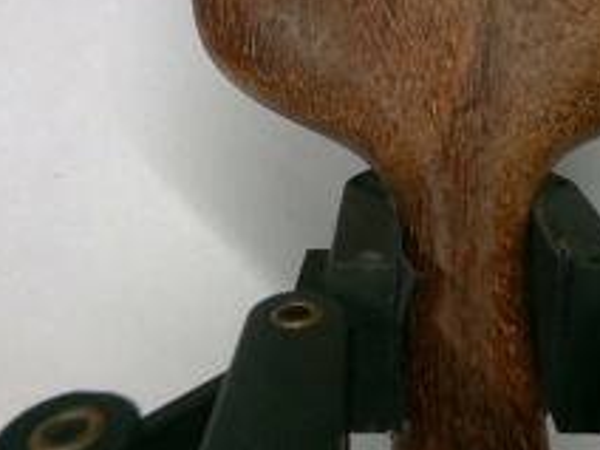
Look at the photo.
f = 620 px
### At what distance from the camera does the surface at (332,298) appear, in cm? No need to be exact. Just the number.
7

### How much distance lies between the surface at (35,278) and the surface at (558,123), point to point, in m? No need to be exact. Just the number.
0.11

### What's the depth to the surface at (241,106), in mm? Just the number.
143

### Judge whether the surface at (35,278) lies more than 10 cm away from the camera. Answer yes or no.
Yes.

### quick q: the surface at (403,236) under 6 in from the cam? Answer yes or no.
Yes.

